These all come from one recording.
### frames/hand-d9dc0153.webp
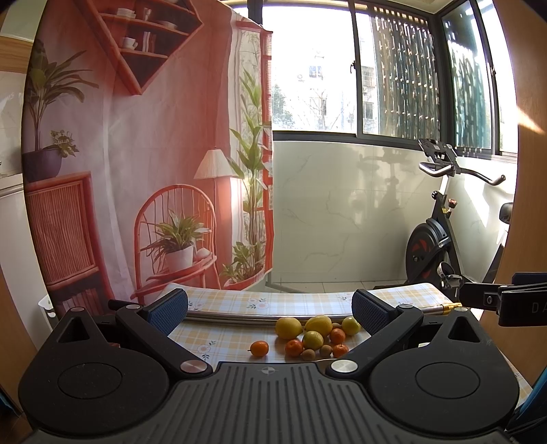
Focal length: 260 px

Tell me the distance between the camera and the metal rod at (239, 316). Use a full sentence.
From the viewpoint of this photo, the metal rod at (239, 316) is 60.9 centimeters away.
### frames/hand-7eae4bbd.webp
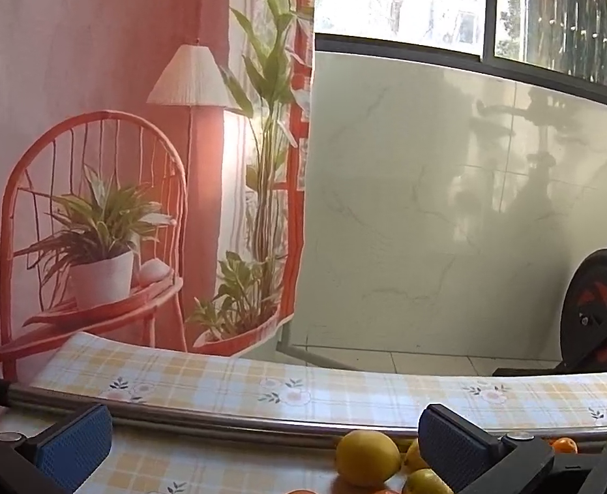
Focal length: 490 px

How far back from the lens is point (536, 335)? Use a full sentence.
Seen from the camera, point (536, 335) lies at a depth of 157.3 centimeters.
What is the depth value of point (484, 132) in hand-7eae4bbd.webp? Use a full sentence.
Relative to the camera, point (484, 132) in hand-7eae4bbd.webp sits at a depth of 150.2 centimeters.
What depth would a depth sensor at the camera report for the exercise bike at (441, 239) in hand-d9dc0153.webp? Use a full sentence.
From the lens, the exercise bike at (441, 239) in hand-d9dc0153.webp is about 117.3 centimeters away.
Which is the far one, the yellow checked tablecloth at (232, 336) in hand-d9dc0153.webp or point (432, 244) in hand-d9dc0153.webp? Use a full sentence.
For the yellow checked tablecloth at (232, 336) in hand-d9dc0153.webp versus point (432, 244) in hand-d9dc0153.webp, the deeper object is point (432, 244) in hand-d9dc0153.webp.
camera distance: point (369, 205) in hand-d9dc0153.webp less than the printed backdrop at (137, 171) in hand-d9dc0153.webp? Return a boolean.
False
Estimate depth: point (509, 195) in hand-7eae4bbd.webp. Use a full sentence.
Relative to the camera, point (509, 195) in hand-7eae4bbd.webp sits at a depth of 152.9 centimeters.
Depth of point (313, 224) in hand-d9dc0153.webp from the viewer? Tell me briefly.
Point (313, 224) in hand-d9dc0153.webp is at a depth of 166.6 centimeters.
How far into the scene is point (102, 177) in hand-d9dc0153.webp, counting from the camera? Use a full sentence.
Along the camera's viewing axis, point (102, 177) in hand-d9dc0153.webp is 62.6 centimeters out.
